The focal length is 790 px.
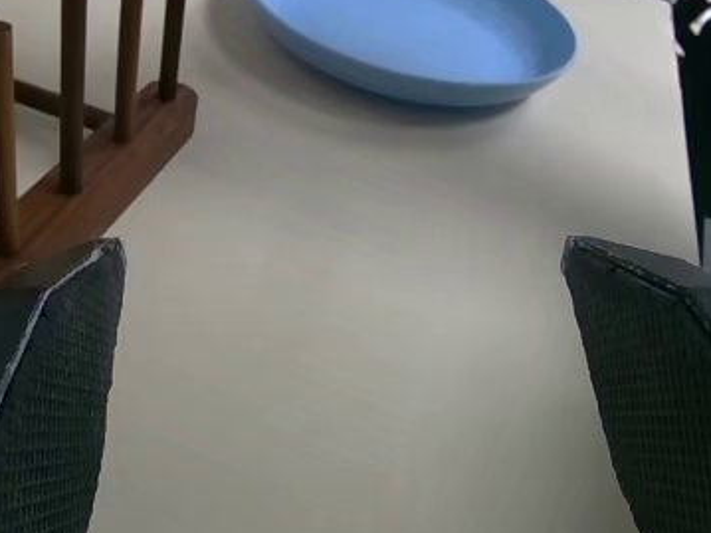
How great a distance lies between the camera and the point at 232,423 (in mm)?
233

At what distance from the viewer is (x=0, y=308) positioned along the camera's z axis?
0.073 m

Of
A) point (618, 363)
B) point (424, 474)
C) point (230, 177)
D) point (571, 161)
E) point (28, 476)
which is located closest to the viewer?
point (28, 476)

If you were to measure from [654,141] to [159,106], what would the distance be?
0.270 metres

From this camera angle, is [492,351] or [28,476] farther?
[492,351]

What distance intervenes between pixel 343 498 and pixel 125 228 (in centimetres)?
12.7

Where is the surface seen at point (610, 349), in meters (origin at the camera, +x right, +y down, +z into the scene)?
(0.030, 0.010, 0.096)

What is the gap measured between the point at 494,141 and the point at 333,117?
0.269 ft

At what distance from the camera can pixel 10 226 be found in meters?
0.225

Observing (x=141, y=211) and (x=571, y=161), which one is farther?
(x=571, y=161)

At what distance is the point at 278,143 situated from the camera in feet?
1.134

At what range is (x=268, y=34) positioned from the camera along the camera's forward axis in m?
0.418

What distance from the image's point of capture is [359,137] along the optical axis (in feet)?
1.196

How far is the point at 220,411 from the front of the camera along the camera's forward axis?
0.770ft

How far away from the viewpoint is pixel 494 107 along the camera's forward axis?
1.375ft

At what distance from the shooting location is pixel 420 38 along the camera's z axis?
1.507ft

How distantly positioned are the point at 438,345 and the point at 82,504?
0.204 meters

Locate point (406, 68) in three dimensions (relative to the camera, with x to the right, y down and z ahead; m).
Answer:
(0.027, -0.108, 0.421)

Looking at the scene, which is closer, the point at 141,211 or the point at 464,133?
the point at 141,211

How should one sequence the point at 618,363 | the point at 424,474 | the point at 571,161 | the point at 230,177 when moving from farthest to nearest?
the point at 571,161 > the point at 230,177 > the point at 424,474 > the point at 618,363

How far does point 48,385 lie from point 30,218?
0.628ft

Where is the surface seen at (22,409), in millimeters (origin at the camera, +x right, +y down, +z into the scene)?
(-29, 12, 66)

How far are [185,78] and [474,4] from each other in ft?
0.754
